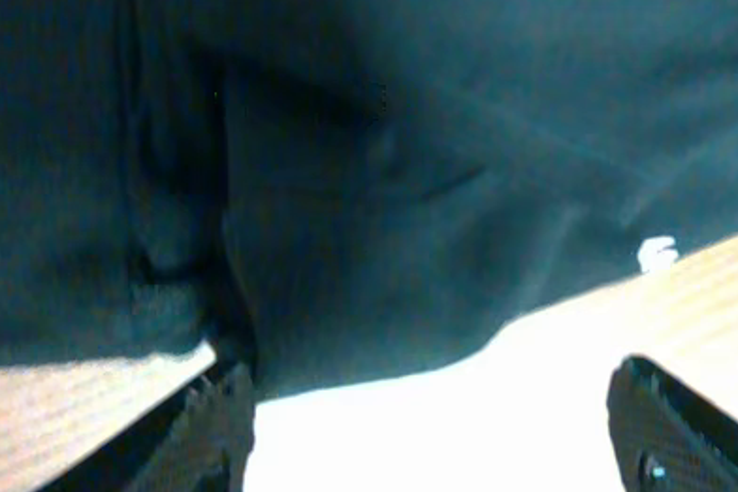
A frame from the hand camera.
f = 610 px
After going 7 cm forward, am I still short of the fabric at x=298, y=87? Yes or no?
Yes
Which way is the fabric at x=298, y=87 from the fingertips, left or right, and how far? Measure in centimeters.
Estimate: 3.7 cm to the left.
